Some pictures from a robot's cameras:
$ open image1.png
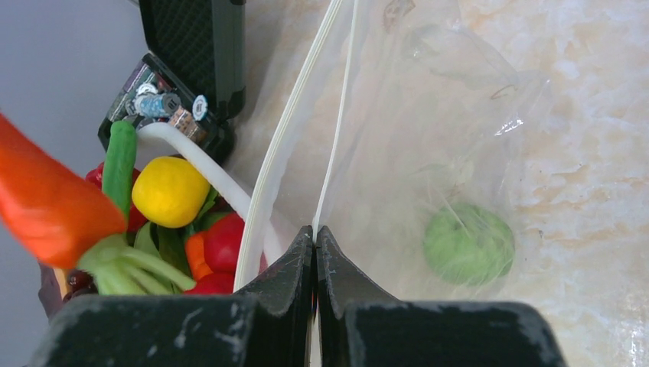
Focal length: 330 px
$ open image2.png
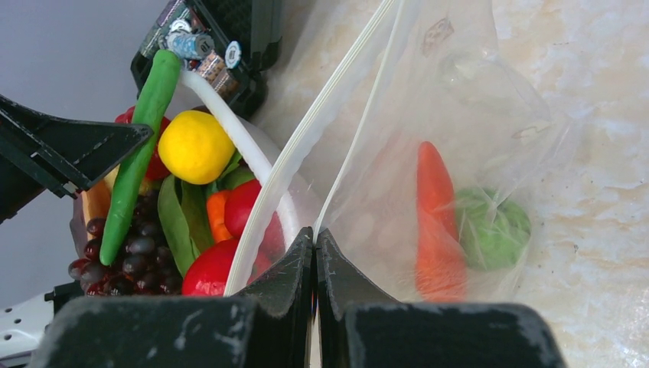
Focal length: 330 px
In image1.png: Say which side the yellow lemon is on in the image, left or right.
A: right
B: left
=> B
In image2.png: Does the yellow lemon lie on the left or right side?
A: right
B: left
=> B
